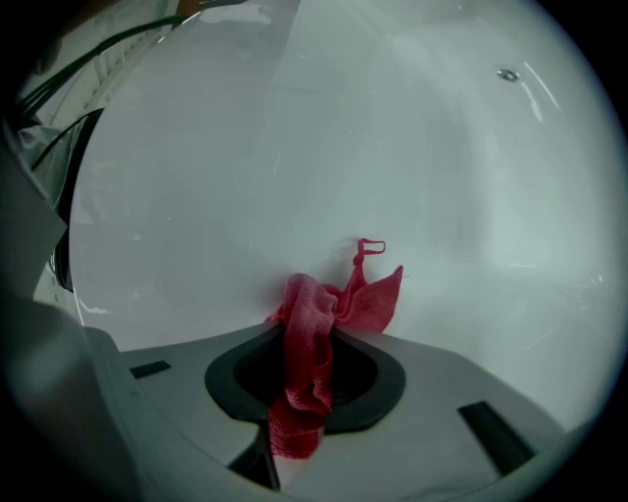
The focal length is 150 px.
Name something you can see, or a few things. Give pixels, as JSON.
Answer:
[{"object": "red cloth", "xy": [324, 314]}]

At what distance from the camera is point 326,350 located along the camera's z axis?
8.6 centimetres

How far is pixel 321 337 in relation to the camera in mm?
89

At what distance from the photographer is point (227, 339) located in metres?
0.07

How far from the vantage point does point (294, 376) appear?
3.25 inches
